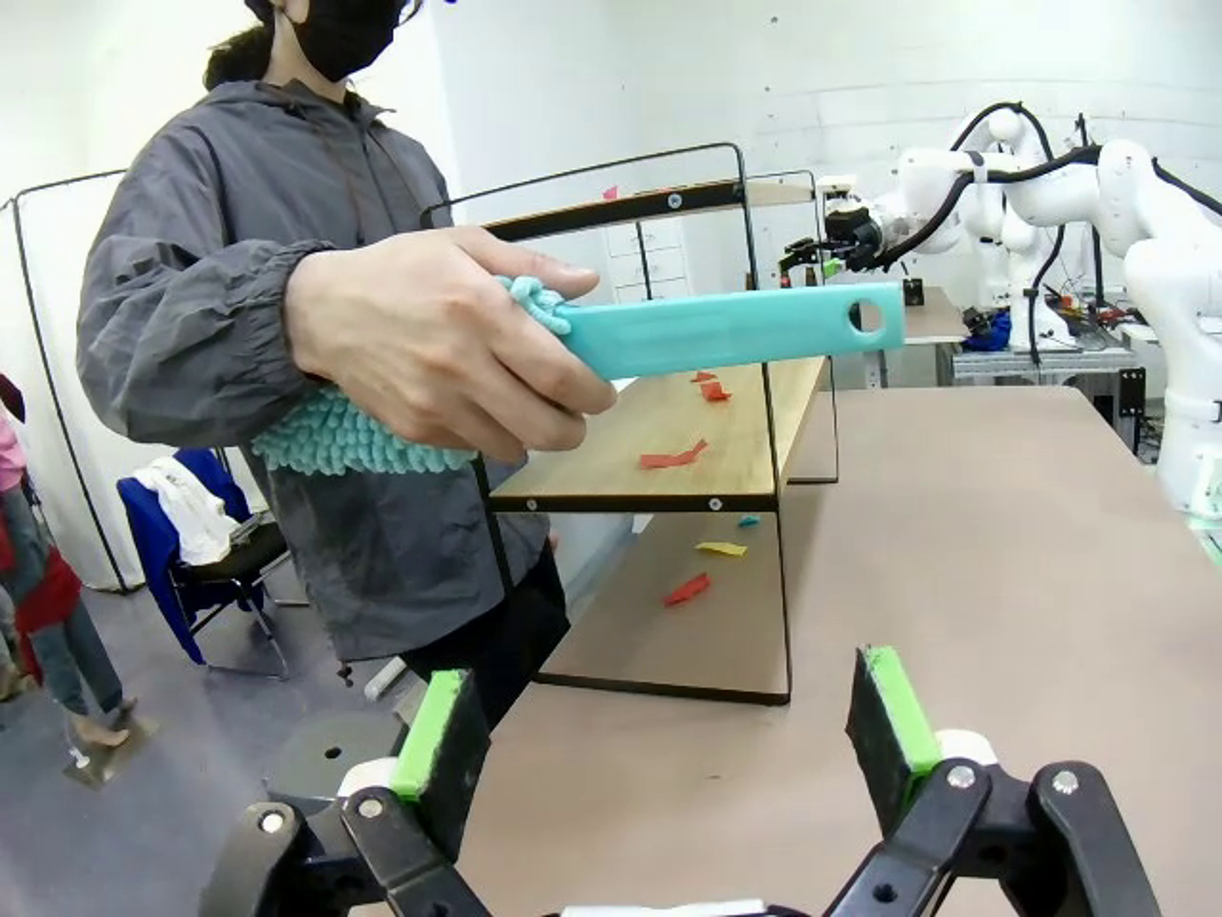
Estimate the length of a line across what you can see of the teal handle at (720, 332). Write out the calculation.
True size ~ 13.3 cm
Opposite edges: (566, 344), (903, 318)
Size in the image = sqrt((903 - 566)**2 + (344 - 318)**2) = 338 px
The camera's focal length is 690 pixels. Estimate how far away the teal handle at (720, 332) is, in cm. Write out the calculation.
Depth = focal length * true size / size in the image = 690 * 13.3 / 338 = 27.2 cm
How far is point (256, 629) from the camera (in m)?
2.461
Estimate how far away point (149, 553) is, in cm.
200.6
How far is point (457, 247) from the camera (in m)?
0.272
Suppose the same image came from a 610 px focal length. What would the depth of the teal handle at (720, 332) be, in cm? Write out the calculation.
Depth = focal length * true size / size in the image = 610 * 13.3 / 338 = 24.0 cm
